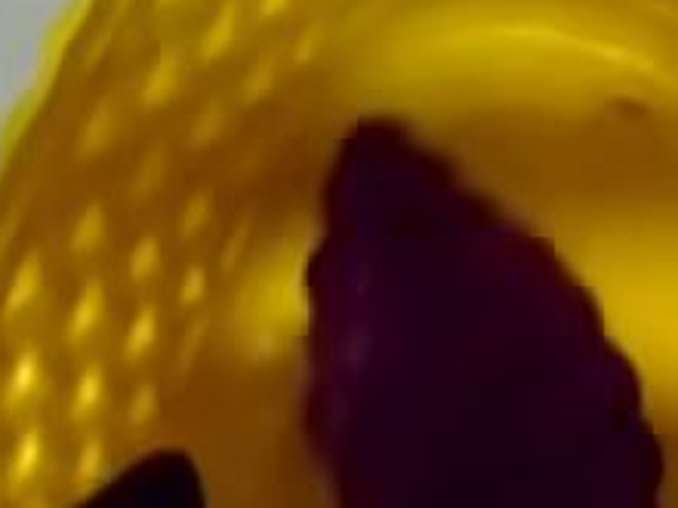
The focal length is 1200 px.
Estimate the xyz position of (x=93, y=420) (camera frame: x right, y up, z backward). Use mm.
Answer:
(-47, -31, -224)

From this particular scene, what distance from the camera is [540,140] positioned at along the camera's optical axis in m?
0.27

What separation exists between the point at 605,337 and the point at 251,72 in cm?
9.7

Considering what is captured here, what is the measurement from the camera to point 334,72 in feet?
0.87

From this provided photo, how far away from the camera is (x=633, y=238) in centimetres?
26.7

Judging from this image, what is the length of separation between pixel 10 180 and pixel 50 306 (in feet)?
0.11

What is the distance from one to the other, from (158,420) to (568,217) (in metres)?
0.10

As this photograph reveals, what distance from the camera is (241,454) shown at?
0.27 metres

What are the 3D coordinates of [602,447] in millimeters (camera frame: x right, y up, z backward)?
(55, -41, -248)

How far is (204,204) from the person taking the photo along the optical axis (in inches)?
9.40

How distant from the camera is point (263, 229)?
0.865ft

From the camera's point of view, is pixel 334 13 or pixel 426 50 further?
pixel 426 50

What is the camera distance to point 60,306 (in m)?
0.21

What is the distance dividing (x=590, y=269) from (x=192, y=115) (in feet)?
0.33

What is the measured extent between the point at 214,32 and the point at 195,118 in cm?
1.8

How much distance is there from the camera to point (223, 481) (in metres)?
0.27

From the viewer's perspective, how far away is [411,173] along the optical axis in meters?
0.27

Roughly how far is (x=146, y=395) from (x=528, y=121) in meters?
0.11

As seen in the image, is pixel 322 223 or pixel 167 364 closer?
pixel 167 364

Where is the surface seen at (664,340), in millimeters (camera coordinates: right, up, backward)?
(73, -20, -262)
